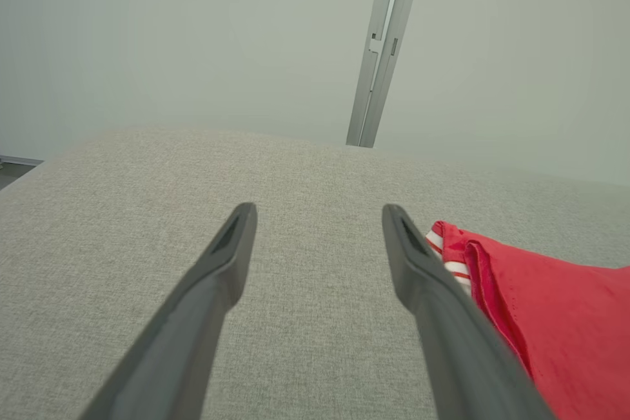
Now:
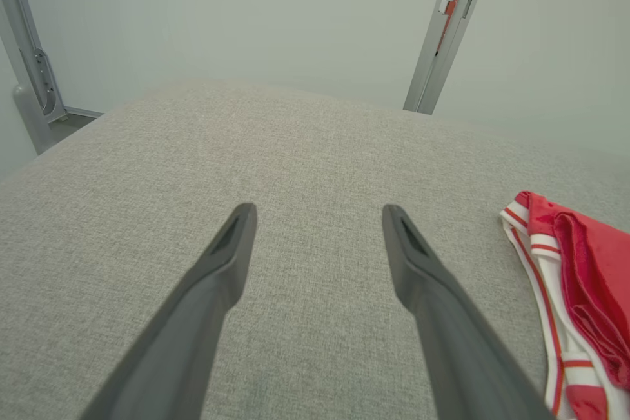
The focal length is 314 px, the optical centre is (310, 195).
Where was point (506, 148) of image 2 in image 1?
[431, 177]
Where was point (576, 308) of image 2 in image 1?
hidden
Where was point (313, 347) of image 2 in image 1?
[235, 404]
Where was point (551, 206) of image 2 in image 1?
[461, 233]
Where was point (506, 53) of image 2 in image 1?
[432, 85]
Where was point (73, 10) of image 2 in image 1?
[5, 57]
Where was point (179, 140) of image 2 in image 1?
[107, 195]
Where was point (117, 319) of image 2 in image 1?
[29, 398]
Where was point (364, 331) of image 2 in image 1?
[288, 380]
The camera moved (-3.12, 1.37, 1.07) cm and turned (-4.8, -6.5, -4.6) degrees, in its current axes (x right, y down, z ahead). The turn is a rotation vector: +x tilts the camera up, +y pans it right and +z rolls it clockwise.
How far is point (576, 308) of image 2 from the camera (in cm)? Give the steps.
Same point in image 1: hidden, so can't triangulate
Estimated depth: about 18.5 cm
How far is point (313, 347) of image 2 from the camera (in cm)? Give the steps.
Same point in image 1: (235, 404)
Lens distortion: small
With the camera's turn undone = (235, 404) rotated by (4.8, 6.5, 4.6) degrees = (260, 359)
Disparity in x = 260 - 313 = -53 px
Pixels from centre = 260 - 310 = -50 px
Depth = (focal length * move right - pixels from centre * move ahead) / disparity = (314 * (-3.12) - (-50) * 1.07) / (-53) = (-979.68 - (-53.5)) / (-53) = -926.18 / (-53) = 17.5 cm
